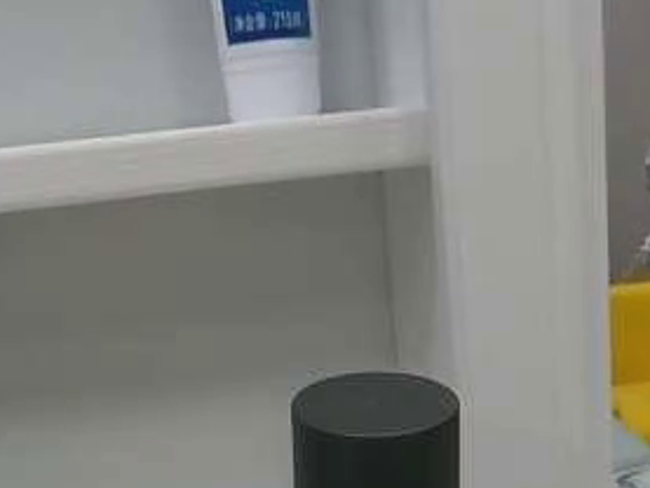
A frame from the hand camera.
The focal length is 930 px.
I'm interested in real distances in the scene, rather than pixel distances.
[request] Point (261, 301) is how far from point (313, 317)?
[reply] Estimated: 1 inch.
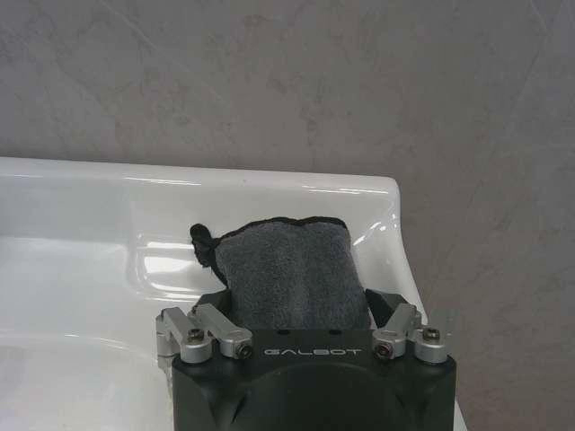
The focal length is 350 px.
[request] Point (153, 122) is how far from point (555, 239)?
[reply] Estimated: 16 inches.
